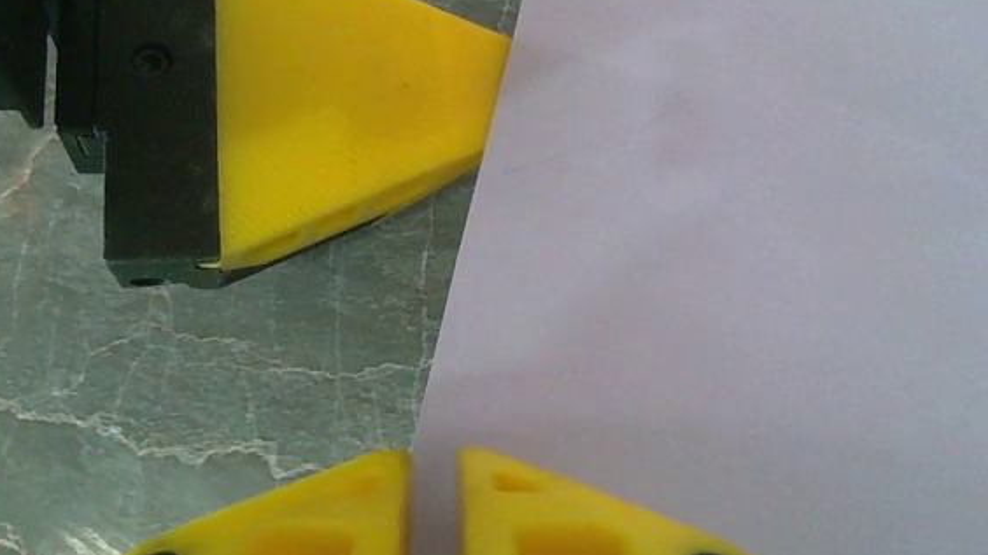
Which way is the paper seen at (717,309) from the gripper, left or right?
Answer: From what I can see, right.
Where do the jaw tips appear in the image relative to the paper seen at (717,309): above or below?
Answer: The jaw tips appear below the paper seen at (717,309) in the image.
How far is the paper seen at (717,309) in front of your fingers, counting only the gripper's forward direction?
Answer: About 1.4 in, forward only.
